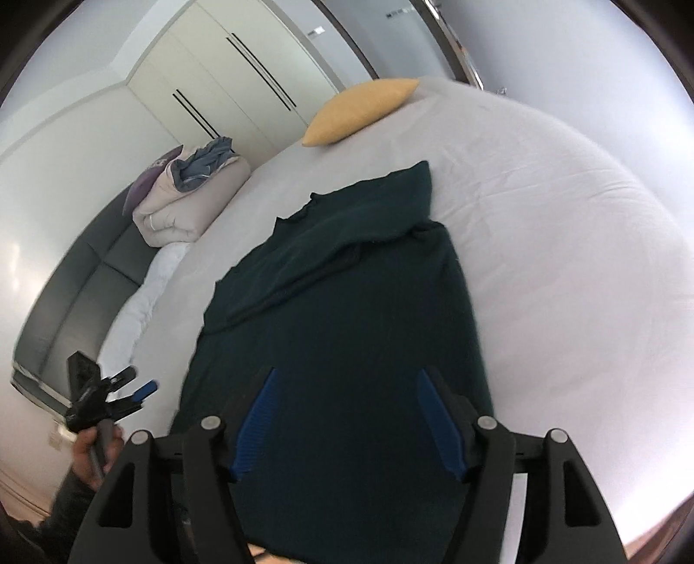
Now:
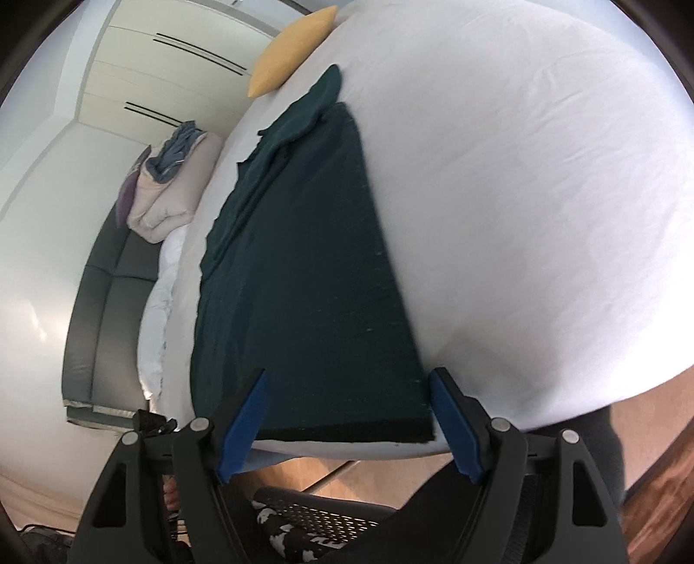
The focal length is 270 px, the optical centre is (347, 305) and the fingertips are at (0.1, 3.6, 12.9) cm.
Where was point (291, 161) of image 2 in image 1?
[363, 265]
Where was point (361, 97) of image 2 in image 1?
[467, 230]
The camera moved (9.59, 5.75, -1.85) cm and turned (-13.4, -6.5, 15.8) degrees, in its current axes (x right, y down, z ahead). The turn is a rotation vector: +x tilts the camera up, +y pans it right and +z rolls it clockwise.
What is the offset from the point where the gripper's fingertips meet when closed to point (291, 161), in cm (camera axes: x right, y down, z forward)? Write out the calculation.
Match in image 1: (363, 265)
Lens distortion: too large to triangulate
Estimated depth ≈ 28.2 cm
Right of the camera ≈ -6.6 cm
Down from the camera ≈ -17.1 cm
From the fingertips = (right, down, depth) − fingertips = (-6.6, -17.1, 28.2) − (0.1, 3.6, 12.9) = (-6.7, -20.7, 15.3) cm
Between the fingers? no
